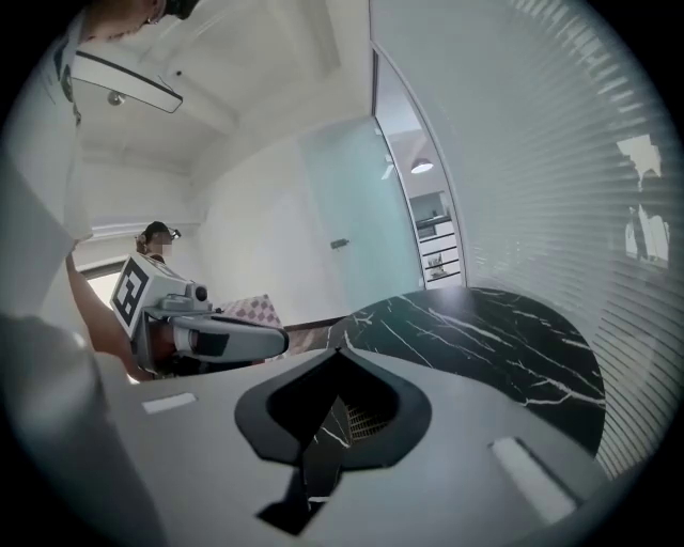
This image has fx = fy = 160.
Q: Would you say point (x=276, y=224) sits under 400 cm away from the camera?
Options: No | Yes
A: Yes
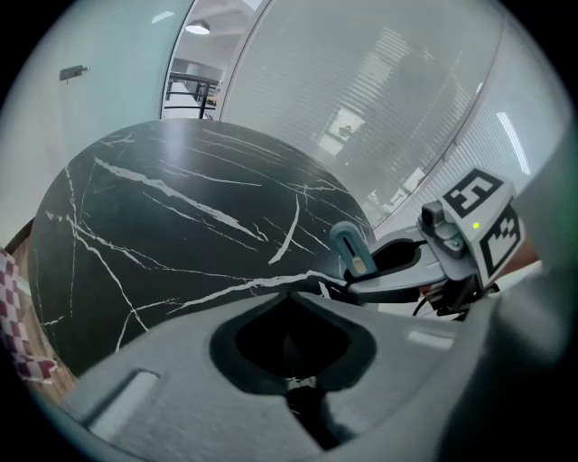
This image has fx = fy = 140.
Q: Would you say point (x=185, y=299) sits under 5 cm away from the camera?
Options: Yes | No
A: No
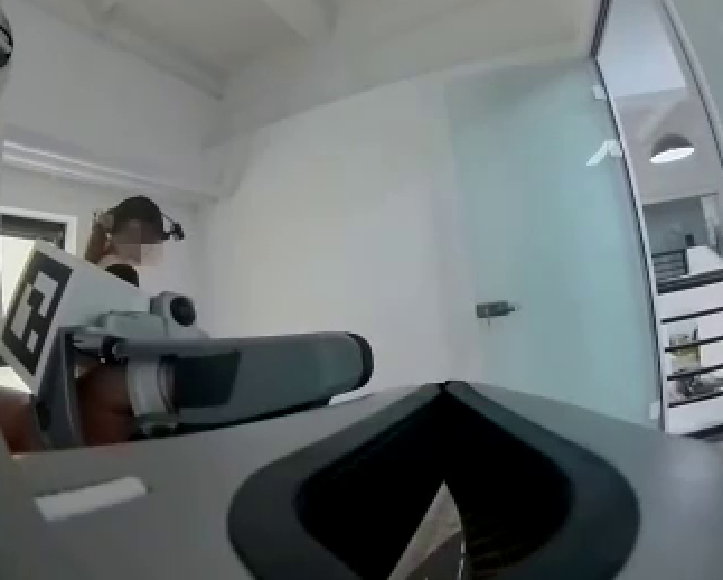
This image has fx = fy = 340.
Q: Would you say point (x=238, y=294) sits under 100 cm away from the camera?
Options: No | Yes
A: No
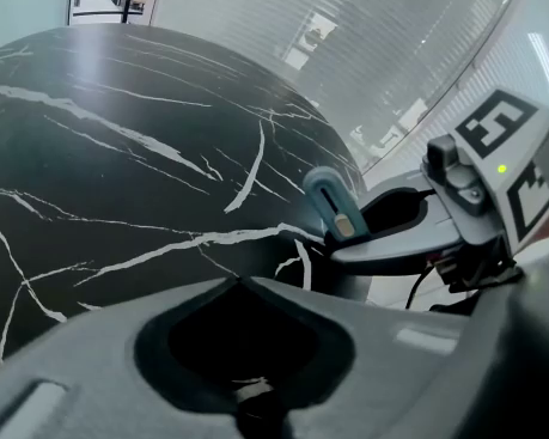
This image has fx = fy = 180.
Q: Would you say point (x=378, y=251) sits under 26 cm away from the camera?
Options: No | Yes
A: Yes
